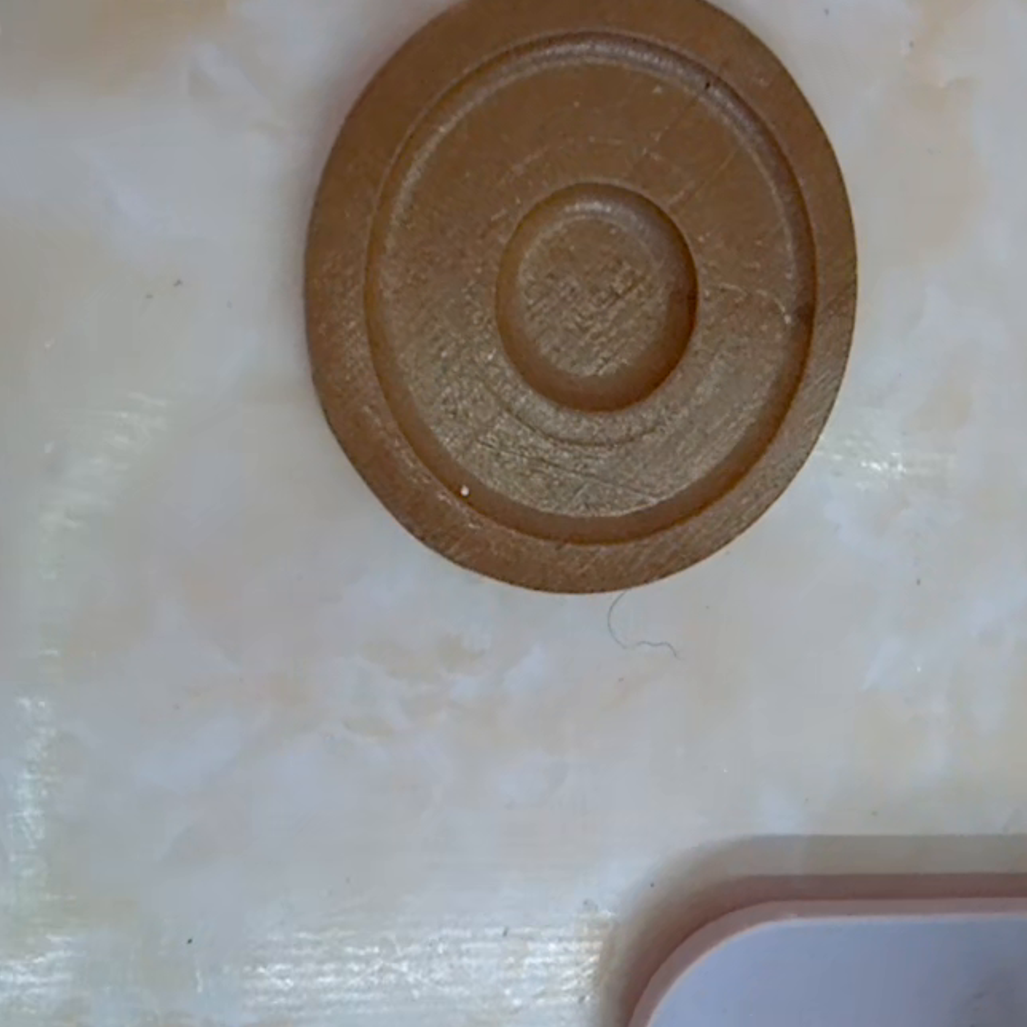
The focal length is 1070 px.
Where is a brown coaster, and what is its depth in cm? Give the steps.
Location: (584, 227)
Opposite edges: (306, 281), (853, 281)
Size in pixels = 853 - 306 = 547 px
Physical size ~ 10.7 cm
Depth = focal length * physical size / size in pixels = 1070 * 10.7 / 547 = 20.9 cm
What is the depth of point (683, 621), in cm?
23.5
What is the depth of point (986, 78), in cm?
22.9
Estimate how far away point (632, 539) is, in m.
0.217
